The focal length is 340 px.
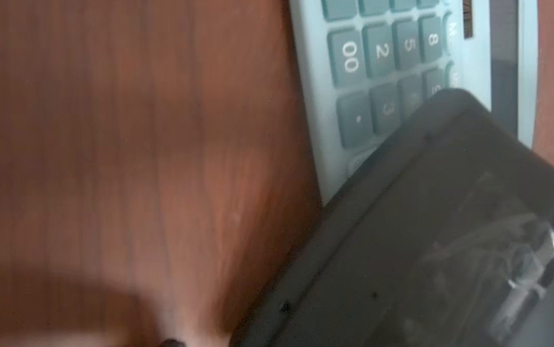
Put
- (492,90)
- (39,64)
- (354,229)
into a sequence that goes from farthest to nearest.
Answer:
(492,90) → (354,229) → (39,64)

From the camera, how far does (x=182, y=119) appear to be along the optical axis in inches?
4.20

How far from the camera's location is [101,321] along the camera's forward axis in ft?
0.333

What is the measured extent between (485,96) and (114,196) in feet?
0.561

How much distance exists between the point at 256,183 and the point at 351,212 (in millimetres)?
36

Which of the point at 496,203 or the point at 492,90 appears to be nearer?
the point at 496,203

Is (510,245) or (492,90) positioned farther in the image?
(492,90)

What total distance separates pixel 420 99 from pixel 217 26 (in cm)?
9.1

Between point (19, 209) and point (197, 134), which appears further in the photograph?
point (197, 134)

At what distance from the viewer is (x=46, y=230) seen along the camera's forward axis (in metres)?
0.092

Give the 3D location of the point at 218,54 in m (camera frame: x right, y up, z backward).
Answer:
(-0.018, 0.035, -0.110)

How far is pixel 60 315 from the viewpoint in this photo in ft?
0.314

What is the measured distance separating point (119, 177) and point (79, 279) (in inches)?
0.99

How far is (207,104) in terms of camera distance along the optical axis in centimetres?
11.1

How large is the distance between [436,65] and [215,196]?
4.38 inches

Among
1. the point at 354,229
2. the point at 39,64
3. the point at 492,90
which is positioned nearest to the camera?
the point at 39,64

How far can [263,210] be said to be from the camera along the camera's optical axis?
0.129m

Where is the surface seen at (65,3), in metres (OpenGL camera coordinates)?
(-0.048, 0.037, -0.087)

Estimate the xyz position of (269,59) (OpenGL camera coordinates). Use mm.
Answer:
(-2, 38, -122)

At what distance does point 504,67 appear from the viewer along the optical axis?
165 millimetres

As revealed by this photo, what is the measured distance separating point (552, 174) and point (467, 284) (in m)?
0.045

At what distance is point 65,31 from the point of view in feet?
0.286

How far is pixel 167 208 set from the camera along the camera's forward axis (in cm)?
10.8
